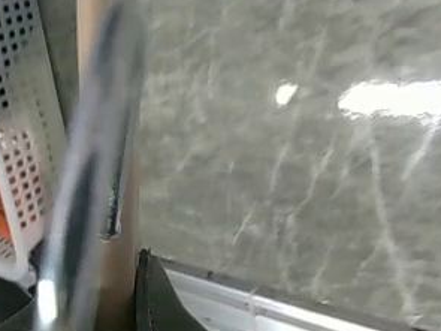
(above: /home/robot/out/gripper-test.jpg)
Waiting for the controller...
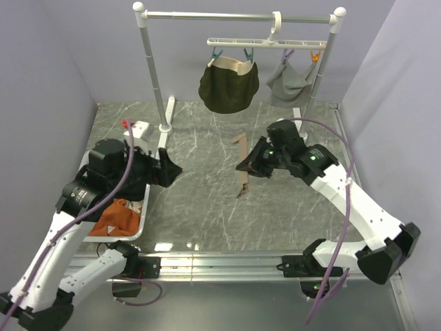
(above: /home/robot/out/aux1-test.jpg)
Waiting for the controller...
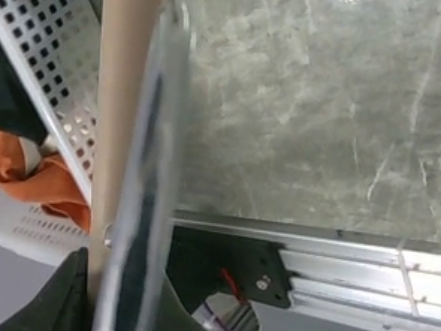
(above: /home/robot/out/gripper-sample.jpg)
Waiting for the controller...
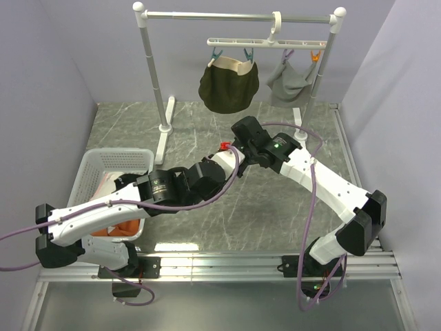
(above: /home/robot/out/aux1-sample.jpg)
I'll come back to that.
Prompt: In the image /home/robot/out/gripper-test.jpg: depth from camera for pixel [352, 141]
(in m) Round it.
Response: I'd say 0.38 metres.

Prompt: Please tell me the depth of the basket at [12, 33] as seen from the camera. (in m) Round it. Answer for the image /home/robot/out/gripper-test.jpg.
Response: Around 0.48 metres.

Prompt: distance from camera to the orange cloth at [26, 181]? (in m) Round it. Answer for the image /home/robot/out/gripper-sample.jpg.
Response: Maybe 0.44 metres.

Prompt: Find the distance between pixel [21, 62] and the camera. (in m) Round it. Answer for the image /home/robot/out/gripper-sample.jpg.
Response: 0.37 metres.

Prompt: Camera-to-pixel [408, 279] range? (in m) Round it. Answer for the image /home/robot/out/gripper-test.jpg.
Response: It's 0.39 metres away.

